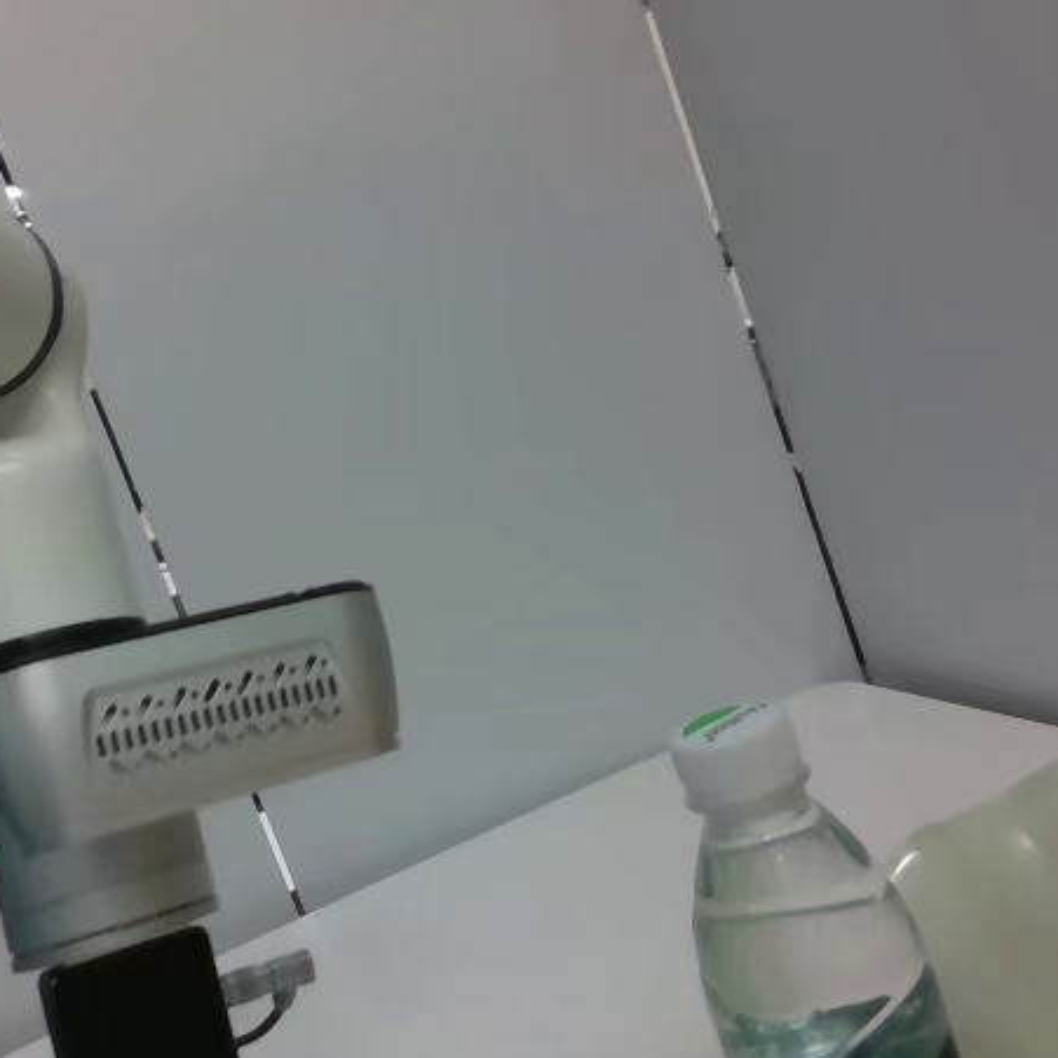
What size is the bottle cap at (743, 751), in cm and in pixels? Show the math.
Physical size ≈ 3.2 cm
Edges: (677, 774), (795, 734)
Apparent size = √((795 - 677)² + (774 - 734)²) = 125 px
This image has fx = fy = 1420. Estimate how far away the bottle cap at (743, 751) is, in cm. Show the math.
Distance from the camera = focal length × physical size / apparent size = 1420 × 3.2 / 125 = 36.4 cm
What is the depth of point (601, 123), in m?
0.891
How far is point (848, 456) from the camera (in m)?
0.870
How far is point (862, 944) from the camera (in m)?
0.370
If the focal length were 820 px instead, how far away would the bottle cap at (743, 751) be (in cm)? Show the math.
Distance from the camera = focal length × physical size / apparent size = 820 × 3.2 / 125 = 21.0 cm
